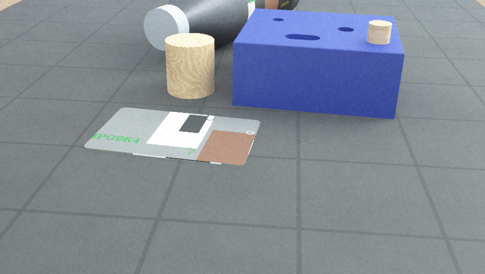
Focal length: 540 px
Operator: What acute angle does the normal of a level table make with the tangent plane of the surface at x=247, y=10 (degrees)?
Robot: around 4°
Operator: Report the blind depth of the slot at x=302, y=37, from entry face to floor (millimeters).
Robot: around 3 millimetres
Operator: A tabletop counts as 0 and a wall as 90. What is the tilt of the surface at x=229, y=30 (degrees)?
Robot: around 73°
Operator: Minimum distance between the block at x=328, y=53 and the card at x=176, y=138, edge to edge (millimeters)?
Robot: around 19 millimetres
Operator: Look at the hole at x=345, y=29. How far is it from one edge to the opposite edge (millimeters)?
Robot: around 11 millimetres
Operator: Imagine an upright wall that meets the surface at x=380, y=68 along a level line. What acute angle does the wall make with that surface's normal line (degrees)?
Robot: around 90°
